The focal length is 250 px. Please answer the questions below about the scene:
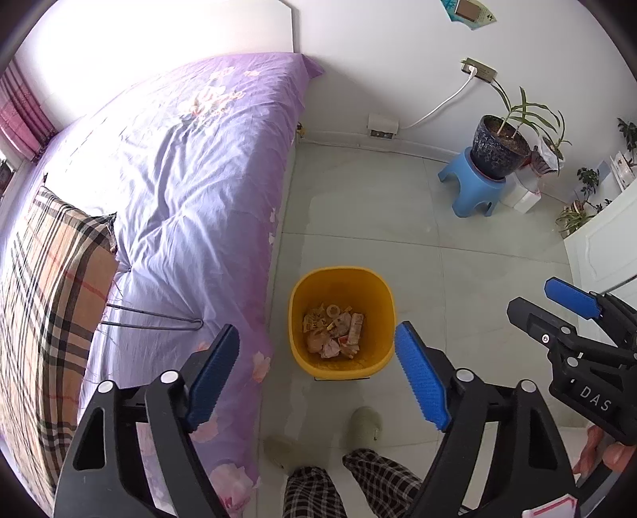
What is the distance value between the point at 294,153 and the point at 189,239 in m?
0.84

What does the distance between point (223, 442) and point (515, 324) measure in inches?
17.07

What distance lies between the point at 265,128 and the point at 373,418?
2.924ft

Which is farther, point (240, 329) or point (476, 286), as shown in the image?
point (476, 286)

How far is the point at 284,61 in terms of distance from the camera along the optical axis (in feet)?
2.08

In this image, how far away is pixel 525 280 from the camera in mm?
875

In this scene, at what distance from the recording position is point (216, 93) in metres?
0.59

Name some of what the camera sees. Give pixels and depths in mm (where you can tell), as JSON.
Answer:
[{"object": "plaid cloth", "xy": [52, 303]}, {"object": "white cabinet", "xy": [601, 239]}, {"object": "yellow waste bin", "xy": [342, 279], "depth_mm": 549}, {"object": "wire hanger", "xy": [159, 326]}, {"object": "purple sheet", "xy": [191, 191], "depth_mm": 442}, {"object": "blue stool", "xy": [474, 187], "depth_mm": 851}]

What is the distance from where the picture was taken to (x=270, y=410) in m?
0.71

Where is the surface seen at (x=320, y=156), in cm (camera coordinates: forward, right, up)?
(111.2, 1.6, 51.0)

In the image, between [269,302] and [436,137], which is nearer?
[269,302]

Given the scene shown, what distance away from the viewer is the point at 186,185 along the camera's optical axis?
454mm

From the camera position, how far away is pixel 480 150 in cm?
73.9

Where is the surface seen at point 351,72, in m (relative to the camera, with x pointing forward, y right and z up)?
(0.760, 0.136, 0.761)

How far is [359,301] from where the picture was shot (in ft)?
2.09

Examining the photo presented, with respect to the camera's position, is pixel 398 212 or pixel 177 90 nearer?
pixel 177 90

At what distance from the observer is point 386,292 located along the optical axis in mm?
490

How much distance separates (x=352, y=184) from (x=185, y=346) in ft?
3.07
